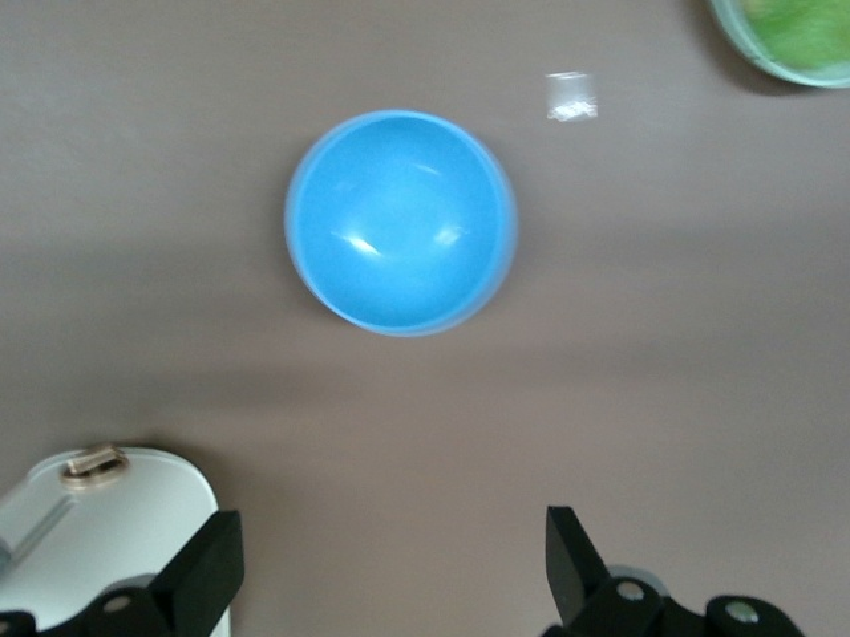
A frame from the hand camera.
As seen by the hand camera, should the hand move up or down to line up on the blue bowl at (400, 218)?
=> It has to go up to point at the blue bowl at (400, 218).
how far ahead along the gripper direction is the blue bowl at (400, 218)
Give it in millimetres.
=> 205 millimetres more.
